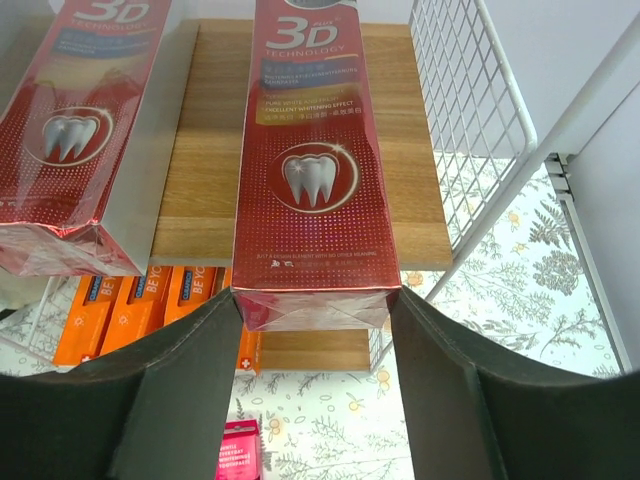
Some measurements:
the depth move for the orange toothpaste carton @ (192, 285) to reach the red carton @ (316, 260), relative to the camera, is closer
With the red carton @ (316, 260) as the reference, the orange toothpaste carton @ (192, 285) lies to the left in the picture.
